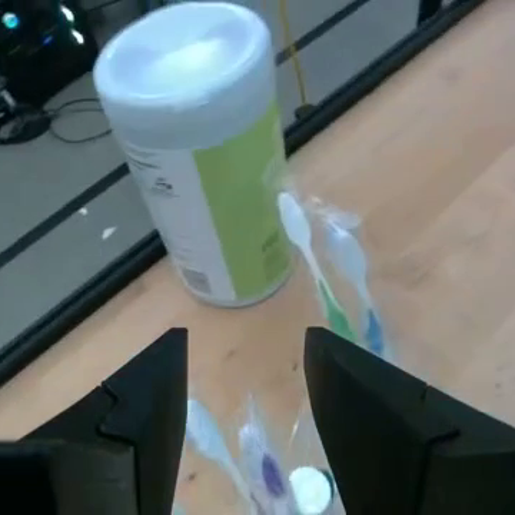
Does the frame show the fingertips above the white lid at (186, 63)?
no

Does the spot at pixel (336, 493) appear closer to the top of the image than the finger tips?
no

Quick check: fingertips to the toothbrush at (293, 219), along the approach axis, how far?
0.163 meters

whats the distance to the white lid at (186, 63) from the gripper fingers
0.191 meters

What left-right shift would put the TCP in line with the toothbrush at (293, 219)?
right 0.043 meters

